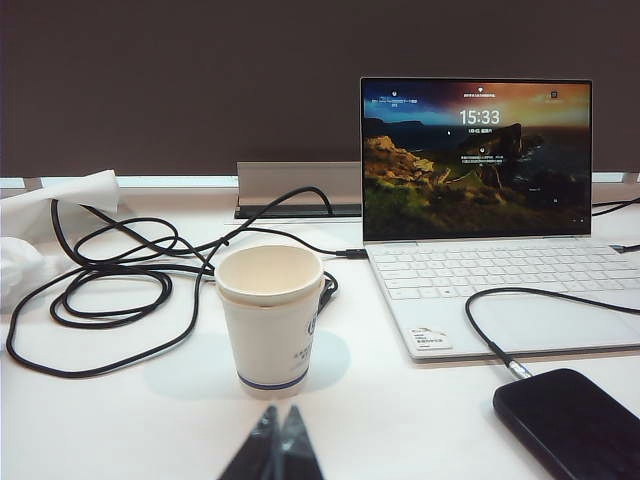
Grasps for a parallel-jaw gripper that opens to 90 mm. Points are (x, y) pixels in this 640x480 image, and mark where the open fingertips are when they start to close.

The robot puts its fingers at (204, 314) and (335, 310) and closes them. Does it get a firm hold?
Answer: Yes

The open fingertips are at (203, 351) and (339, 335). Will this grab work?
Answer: No

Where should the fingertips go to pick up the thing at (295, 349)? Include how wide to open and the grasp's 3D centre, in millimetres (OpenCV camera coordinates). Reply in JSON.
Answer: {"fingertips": [[204, 306], [333, 299]], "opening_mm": 90, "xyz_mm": [-41, 44, 320]}

